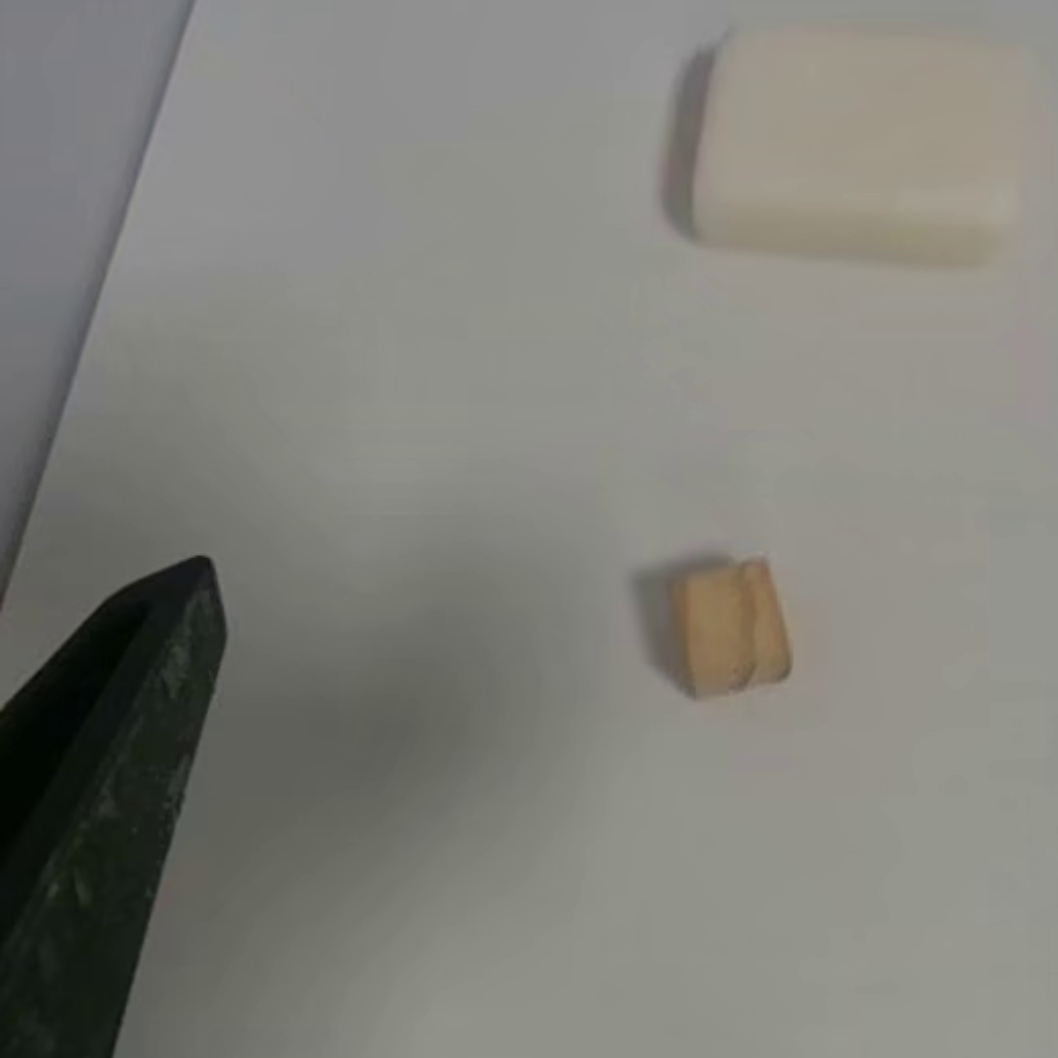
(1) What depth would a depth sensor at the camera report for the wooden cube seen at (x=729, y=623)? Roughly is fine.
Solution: 31cm
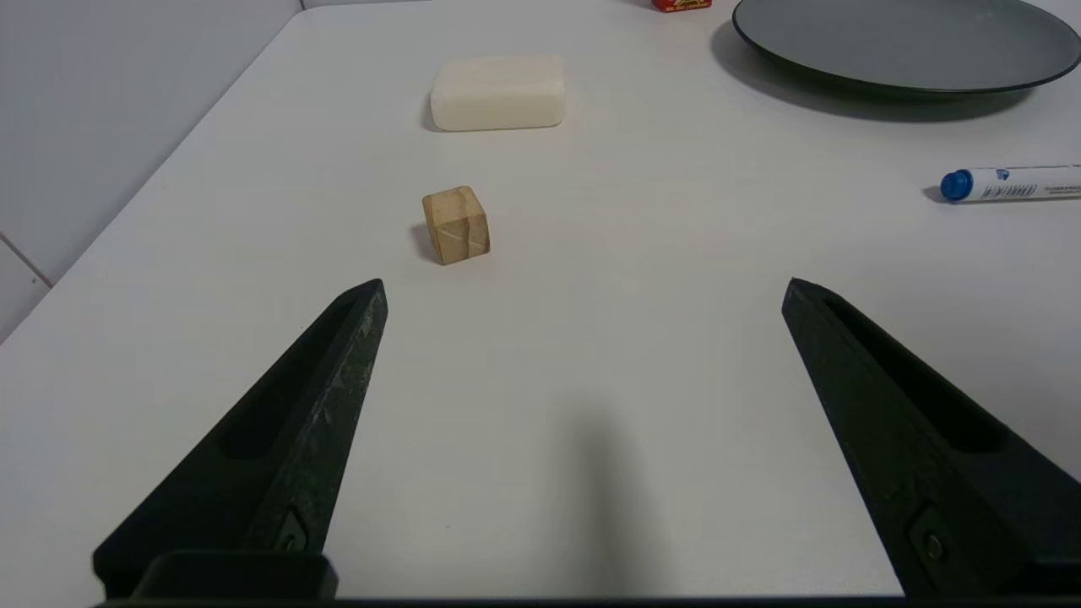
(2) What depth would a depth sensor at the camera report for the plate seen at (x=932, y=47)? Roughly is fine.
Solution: 39cm
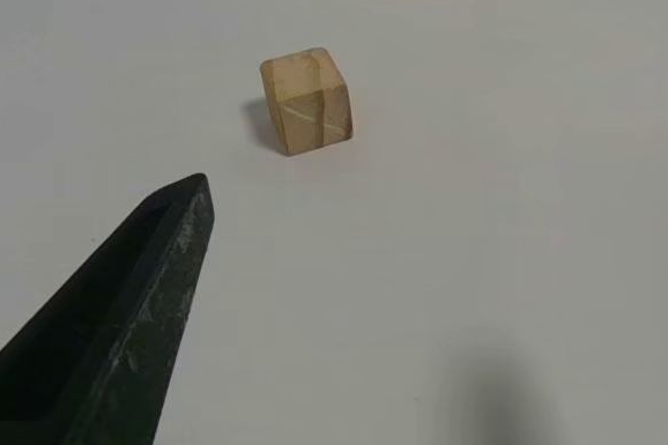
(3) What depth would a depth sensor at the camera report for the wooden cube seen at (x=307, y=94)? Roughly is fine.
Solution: 25cm
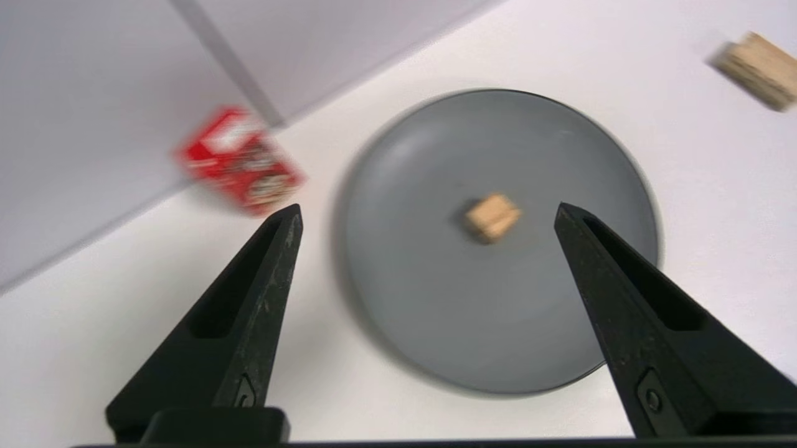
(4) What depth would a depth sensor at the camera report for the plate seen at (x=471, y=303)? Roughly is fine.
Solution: 30cm
